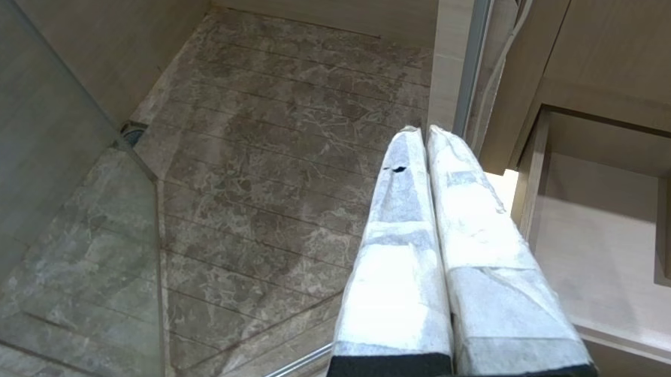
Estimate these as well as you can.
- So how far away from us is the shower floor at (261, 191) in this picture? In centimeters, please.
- about 111.5 centimeters
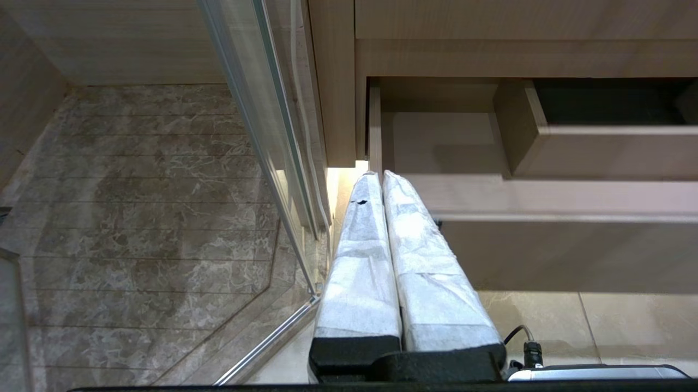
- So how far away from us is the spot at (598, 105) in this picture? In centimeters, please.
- about 60.8 centimeters
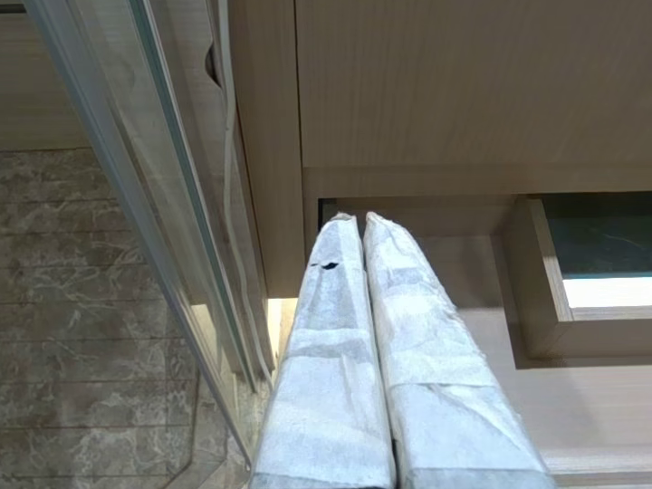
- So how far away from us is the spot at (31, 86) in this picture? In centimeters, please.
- about 106.8 centimeters
